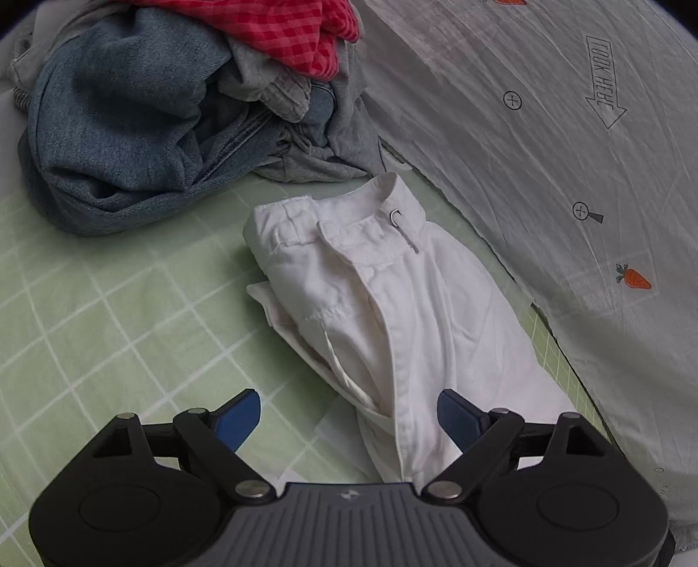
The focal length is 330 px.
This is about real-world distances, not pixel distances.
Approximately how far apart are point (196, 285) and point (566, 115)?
0.500m

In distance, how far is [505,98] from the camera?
34.7 centimetres

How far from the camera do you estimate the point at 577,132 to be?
31.8 centimetres

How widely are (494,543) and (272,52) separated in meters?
0.247

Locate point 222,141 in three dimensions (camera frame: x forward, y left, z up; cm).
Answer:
(19.5, 9.1, 12.5)

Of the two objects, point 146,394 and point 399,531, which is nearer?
point 399,531

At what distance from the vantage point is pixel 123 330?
159mm

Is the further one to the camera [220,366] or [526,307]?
[526,307]

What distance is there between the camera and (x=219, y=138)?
0.193 m

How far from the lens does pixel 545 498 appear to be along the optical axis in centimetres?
4.9

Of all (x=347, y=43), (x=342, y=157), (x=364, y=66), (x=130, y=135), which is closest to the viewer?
(x=130, y=135)

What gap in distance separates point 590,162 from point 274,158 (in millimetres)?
428

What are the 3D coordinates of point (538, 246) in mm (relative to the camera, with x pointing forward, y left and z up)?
(436, -296, 109)

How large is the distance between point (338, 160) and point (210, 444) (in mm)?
331

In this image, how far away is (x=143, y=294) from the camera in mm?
175

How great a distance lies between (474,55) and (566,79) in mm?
139

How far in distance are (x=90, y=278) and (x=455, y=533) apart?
0.224 meters

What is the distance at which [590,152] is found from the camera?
0.323 meters

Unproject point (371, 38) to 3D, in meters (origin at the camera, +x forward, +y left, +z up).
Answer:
(0.349, -0.034, 0.412)

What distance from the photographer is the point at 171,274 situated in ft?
0.627

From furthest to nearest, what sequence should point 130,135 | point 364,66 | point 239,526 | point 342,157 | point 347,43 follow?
point 364,66, point 342,157, point 347,43, point 130,135, point 239,526

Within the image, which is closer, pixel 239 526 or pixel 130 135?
pixel 239 526

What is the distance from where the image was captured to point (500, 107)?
359mm
